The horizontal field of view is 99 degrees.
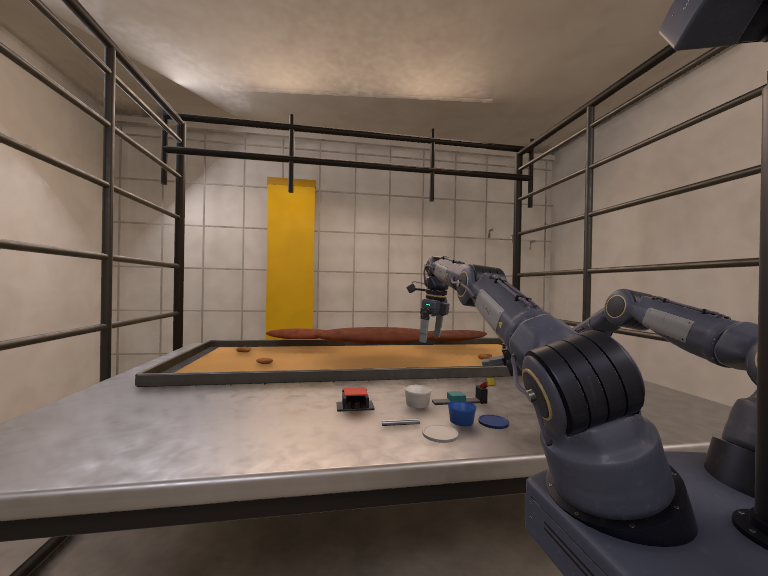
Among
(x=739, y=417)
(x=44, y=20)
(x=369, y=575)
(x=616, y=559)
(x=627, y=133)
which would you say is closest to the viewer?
(x=616, y=559)

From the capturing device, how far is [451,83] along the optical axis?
2845 mm

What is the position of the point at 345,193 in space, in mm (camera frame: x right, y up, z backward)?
(-448, 1100, -3847)

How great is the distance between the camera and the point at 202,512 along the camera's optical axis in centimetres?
75.2

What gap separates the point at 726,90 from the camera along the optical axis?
2.405 metres

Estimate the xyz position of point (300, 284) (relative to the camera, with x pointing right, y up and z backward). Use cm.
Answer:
(-92.3, 3.9, -365.3)

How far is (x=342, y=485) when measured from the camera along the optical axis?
0.774 meters

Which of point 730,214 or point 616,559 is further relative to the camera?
point 730,214

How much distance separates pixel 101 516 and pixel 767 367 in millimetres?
1182

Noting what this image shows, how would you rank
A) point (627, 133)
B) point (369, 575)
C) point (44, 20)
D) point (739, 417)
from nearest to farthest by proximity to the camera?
1. point (739, 417)
2. point (369, 575)
3. point (44, 20)
4. point (627, 133)

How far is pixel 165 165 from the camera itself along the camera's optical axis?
233.5 cm

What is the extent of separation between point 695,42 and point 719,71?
315.0cm

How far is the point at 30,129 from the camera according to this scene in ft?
8.290

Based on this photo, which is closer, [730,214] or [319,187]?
[730,214]

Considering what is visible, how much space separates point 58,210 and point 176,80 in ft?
4.903

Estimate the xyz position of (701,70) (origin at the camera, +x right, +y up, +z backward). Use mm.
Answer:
(2470, 1692, -2570)

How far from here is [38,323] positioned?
2.626 m

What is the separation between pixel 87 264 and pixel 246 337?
1599 mm

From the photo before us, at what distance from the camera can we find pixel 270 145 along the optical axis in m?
3.705

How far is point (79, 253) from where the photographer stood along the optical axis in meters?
1.545

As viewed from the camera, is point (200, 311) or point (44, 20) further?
point (200, 311)

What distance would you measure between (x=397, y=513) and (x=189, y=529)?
3.348ft

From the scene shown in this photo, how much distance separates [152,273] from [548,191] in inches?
188.28
